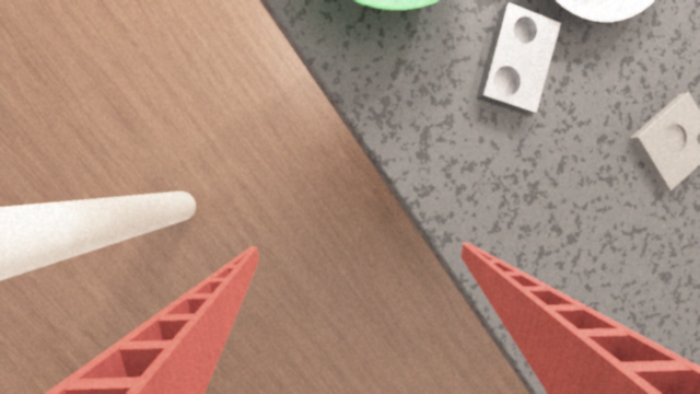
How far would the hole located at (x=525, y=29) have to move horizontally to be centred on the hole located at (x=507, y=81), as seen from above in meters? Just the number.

0.056

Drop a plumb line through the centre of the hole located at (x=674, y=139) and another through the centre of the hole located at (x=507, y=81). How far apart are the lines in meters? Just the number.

0.227

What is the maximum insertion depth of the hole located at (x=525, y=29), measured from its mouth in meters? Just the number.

0.010

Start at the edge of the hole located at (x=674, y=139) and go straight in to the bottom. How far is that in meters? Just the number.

0.003

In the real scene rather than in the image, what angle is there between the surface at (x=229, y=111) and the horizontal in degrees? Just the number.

0

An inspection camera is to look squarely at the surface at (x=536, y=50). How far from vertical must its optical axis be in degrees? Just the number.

0

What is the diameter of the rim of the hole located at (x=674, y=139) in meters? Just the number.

0.035

